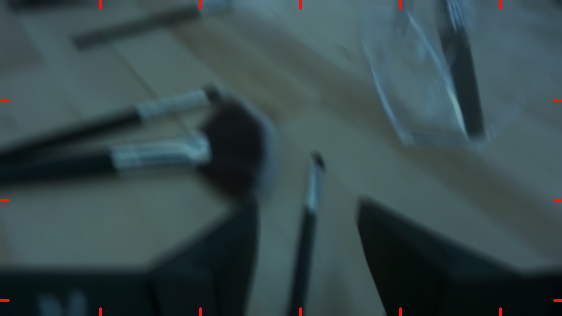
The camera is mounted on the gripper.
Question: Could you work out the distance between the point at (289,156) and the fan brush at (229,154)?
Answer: 3.4 cm

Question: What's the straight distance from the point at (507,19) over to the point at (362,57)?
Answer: 19.5 cm

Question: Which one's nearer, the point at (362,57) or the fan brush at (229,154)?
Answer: the fan brush at (229,154)

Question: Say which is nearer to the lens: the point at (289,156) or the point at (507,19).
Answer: the point at (289,156)

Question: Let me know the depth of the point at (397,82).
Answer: 21.4 cm

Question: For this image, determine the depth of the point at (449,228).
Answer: 14.3 cm

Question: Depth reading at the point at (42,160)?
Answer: 13.9 cm

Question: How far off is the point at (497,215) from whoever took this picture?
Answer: 15.0 cm

